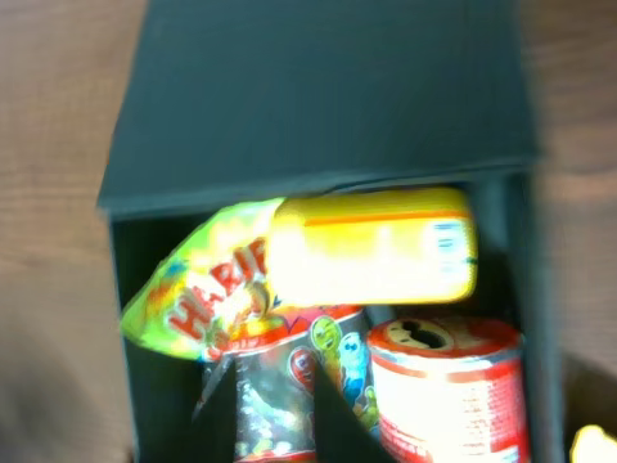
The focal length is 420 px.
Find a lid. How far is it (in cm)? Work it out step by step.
Pixel: (446, 338)
Edge pixels: (368, 338), (519, 338)
Size in the image = 519 - 368 = 151 px
Physical size: about 6.3 cm
Depth = focal length * physical size / size in the image = 420 * 6.3 / 151 = 17.5 cm
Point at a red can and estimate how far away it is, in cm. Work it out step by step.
Pixel: (446, 371)
Edge pixels: (376, 395), (521, 386)
Size in the image = sqrt((521 - 376)^2 + (395 - 386)^2) = 145 px
Physical size: about 5.9 cm
Depth = focal length * physical size / size in the image = 420 * 5.9 / 145 = 17.1 cm
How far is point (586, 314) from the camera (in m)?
0.209
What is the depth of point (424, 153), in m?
0.156
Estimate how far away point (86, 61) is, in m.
0.306
